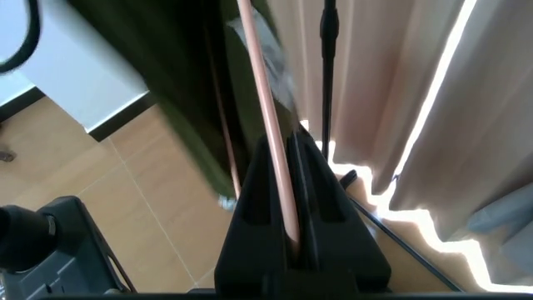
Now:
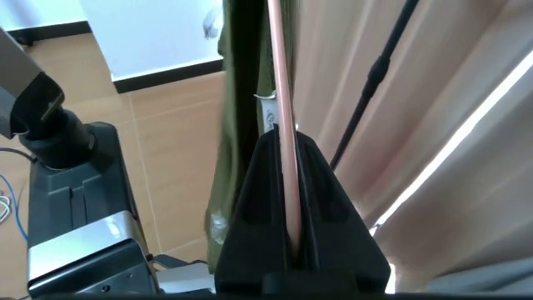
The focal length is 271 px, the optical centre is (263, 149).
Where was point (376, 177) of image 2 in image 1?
[374, 133]
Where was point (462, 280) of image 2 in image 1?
[501, 209]
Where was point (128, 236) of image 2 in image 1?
out of view
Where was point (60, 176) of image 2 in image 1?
[31, 276]
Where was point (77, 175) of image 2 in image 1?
[49, 268]
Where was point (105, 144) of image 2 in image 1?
[69, 221]
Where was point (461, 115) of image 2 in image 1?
[438, 38]
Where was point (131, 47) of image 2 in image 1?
[89, 93]
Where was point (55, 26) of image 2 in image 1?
[13, 100]
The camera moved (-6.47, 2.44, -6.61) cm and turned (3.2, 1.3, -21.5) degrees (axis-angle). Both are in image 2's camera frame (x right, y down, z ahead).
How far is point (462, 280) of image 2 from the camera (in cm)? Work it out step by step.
Match in image 1: (501, 209)
Lens distortion: too large to triangulate
Depth by eye ≈ 64.6 cm
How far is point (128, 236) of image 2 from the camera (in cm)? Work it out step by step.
Match in image 1: out of view, so can't triangulate
Depth by eye ≈ 40.3 cm
